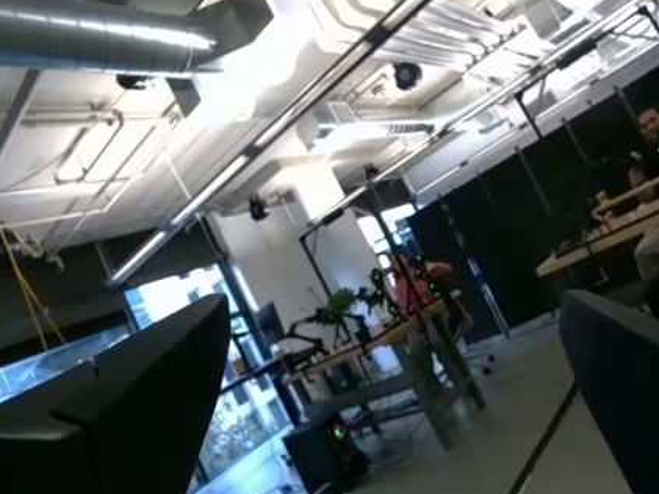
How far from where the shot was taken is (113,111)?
3.406 m

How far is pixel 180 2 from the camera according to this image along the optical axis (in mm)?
2635

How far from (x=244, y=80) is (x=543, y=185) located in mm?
1912

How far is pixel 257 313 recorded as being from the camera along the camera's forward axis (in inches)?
173.40

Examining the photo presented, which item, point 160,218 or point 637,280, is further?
point 160,218

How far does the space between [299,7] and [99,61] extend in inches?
40.22

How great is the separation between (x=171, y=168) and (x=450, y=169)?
2.199 metres

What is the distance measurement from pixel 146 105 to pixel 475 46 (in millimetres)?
2308

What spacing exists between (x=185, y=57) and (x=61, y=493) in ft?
8.661

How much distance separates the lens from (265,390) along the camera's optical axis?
13.026ft

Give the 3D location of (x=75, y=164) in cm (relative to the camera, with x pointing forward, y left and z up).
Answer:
(370.0, 179.0, 58.5)

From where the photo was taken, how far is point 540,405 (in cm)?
259.0

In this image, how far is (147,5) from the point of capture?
258.5 centimetres

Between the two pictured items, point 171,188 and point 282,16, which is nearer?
point 282,16

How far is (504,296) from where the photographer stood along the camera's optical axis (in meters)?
3.386

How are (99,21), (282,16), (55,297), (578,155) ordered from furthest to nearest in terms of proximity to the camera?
(55,297) > (578,155) > (282,16) > (99,21)

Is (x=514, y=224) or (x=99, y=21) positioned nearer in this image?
(x=99, y=21)

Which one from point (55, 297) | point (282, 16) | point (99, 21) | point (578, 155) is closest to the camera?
point (99, 21)

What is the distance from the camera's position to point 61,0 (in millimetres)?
1951

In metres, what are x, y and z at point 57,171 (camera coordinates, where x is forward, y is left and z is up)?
(3.682, 1.911, 0.537)

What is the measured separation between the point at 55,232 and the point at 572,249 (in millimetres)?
3881

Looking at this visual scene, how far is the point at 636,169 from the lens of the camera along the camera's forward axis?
2.581 meters

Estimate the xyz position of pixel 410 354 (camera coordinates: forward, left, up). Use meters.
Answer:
(3.042, -0.493, -0.642)
